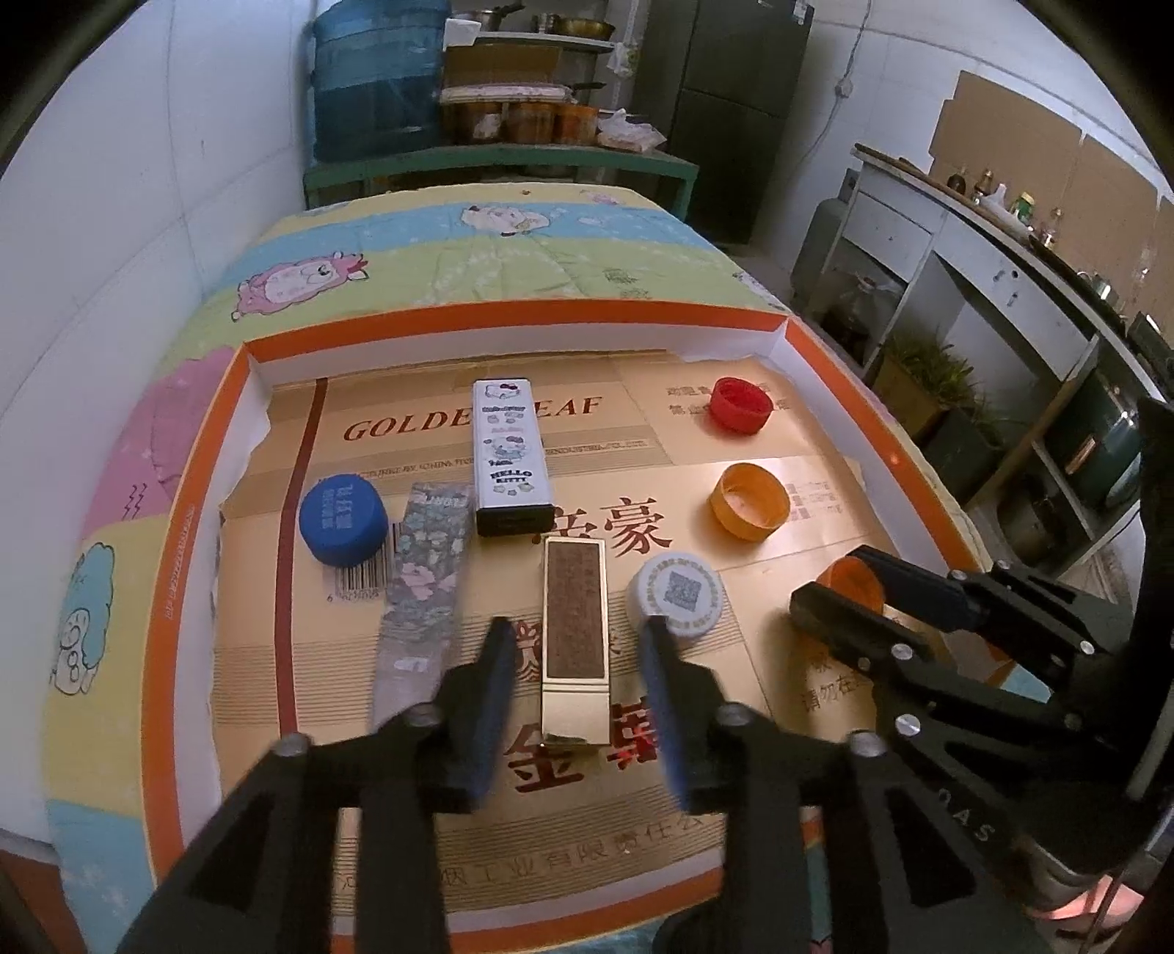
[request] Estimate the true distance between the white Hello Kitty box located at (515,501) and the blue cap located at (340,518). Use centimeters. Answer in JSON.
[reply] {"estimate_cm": 5.6}
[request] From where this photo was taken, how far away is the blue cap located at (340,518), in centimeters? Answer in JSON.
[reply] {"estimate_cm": 12.5}
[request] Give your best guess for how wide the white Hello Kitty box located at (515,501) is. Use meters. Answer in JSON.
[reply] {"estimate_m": 0.024}
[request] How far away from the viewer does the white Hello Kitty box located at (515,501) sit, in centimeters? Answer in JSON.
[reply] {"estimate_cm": 13.6}
